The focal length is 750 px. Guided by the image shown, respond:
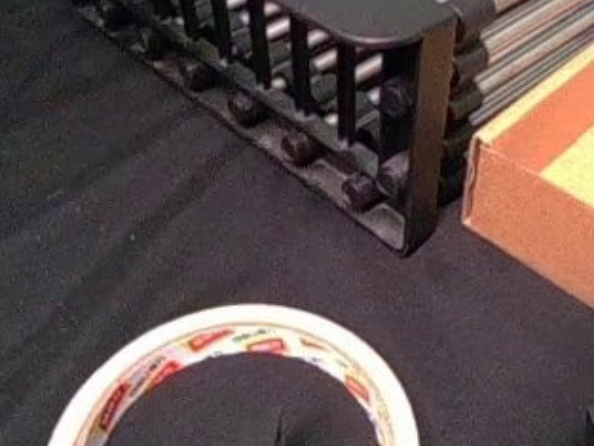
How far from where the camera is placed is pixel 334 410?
0.686 feet

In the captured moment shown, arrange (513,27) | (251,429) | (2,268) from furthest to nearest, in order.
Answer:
(2,268)
(513,27)
(251,429)

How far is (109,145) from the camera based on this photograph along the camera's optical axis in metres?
0.298

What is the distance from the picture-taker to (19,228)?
269mm

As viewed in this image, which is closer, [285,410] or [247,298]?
[285,410]

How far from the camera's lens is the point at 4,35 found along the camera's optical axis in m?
0.361

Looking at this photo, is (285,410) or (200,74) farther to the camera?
(200,74)

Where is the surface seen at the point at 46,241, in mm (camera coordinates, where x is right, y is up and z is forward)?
(-82, -6, 263)

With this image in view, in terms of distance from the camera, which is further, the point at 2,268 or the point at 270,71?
the point at 270,71

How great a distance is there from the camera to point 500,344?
0.719ft

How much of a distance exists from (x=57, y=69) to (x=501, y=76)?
0.645 feet

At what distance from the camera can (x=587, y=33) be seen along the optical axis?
26.6 centimetres

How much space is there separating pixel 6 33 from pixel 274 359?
0.226 meters

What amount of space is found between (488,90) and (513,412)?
0.102m

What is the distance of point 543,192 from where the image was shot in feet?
0.700

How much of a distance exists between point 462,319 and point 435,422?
0.119ft

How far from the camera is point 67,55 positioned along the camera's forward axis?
1.132 feet

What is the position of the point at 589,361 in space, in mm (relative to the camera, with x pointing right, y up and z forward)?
(86, -41, 212)

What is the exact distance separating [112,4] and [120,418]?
20.6cm

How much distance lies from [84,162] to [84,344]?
0.086m

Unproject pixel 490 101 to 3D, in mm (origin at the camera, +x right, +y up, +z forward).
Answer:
(65, 41, 244)

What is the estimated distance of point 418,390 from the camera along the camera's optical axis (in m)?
0.211

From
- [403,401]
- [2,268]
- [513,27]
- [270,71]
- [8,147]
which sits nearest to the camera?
[403,401]
